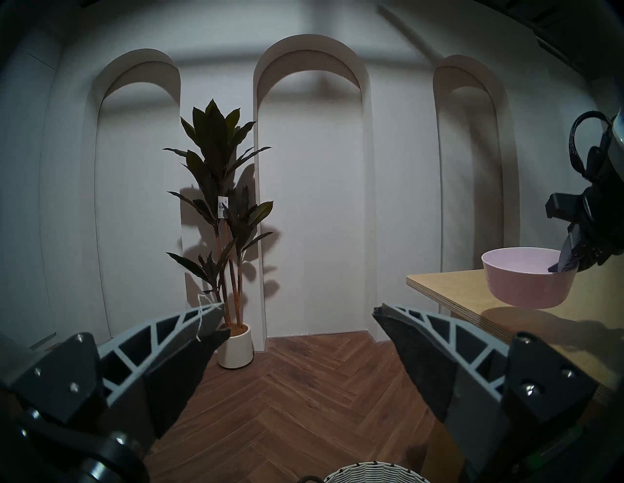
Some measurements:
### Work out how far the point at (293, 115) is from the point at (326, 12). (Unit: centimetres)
The distance is about 81.7cm.

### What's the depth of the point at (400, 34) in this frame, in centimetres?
Somewhere near 152.1cm.

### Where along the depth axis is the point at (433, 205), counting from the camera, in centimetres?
Roughly 162.7cm.

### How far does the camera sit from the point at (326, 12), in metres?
Approximately 1.464m.

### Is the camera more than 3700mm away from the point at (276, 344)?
No.

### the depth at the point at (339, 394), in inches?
Roughly 44.5in from the viewpoint.

